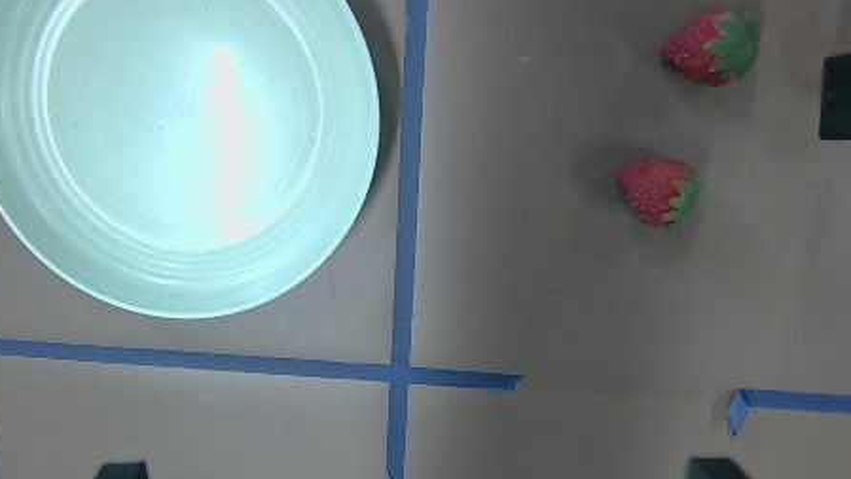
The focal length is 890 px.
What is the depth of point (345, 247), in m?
0.441
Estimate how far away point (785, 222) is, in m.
0.411
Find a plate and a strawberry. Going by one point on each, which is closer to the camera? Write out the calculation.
Plate: pixel (173, 89), depth ≈ 42.0 cm
Strawberry: pixel (711, 50), depth ≈ 36.3 cm
Comparison: 36.3 < 42.0
Answer: strawberry
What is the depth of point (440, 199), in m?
0.428
